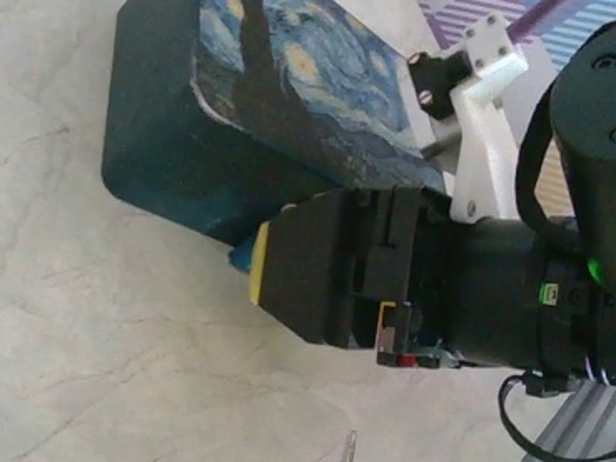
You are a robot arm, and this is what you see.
Input: I want to know how far the spot at pixel column 359, row 312 is from the camera. Roughly is fine. Use a full sentence.
Output: The camera is 244 millimetres from the spot at pixel column 359, row 312.
Input: Please tell me the depth of the spot at pixel column 575, row 279 as seen from the camera. Roughly is fine. Tell me briefly.
Output: Approximately 210 millimetres.
Input: the spot at pixel column 241, row 92 or the spot at pixel column 396, row 269 nearer to camera
Tell me briefly.
Output: It's the spot at pixel column 396, row 269.
Input: How far is the spot at pixel column 162, row 214 from where the picture was taken? Roughly is fine. Tell me briefly.
Output: Its depth is about 311 millimetres.
Input: Checking: how far is the spot at pixel column 219, row 396 from my camera right now? Roughly is fine. Tell me briefly.
Output: It's roughly 292 millimetres from the lens.
Input: how far the spot at pixel column 219, row 396 from the spot at pixel column 575, row 279
Roughly is fine. Tell me briefly.
Output: Close to 161 millimetres.
Input: I'm checking: the spot at pixel column 326, row 107 further than 200 millimetres from the camera?
Output: yes
